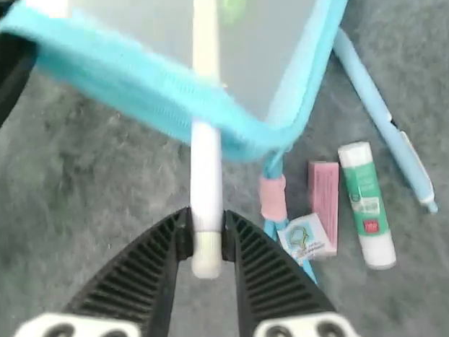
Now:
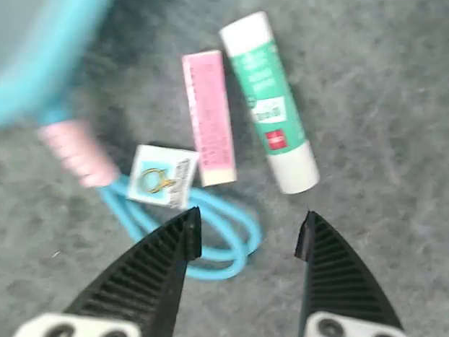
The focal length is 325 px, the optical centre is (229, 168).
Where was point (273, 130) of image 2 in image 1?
[369, 218]
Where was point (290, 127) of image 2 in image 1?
[381, 218]
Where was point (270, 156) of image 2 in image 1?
[363, 237]
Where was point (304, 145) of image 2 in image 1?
[388, 232]
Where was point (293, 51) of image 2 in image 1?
[380, 166]
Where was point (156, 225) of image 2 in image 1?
hidden
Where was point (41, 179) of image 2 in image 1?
hidden
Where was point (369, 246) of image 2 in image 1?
[425, 317]
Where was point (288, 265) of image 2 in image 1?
[361, 326]
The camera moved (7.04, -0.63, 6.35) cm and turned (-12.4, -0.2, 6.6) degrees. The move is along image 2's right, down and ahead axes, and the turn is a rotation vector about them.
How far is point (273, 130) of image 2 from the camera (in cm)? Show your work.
In image 1: (369, 218)
Lens distortion: small
Corrected for the turn = (369, 218) rotated by (12.4, 0.2, -6.6) degrees = (370, 131)
Disparity in x = 370 − 273 = 97 px
Pixels from centre = 370 − 229 = 141 px
Depth = (focal length × move right − pixels from centre × move ahead) ÷ disparity = (325 × 7.04 − 141 × 6.35) ÷ 97 = (2288 − 895.35) ÷ 97 = 1392.65 ÷ 97 = 14.4 cm
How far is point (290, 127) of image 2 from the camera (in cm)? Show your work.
In image 1: (381, 218)
Lens distortion: small
Corrected for the turn = (381, 218) rotated by (12.4, 0.2, -6.6) degrees = (382, 130)
Disparity in x = 382 − 290 = 92 px
Pixels from centre = 382 − 229 = 153 px
Depth = (focal length × move right − pixels from centre × move ahead) ÷ disparity = (325 × 7.04 − 153 × 6.35) ÷ 92 = (2288 − 971.55) ÷ 92 = 1316.45 ÷ 92 = 14.3 cm
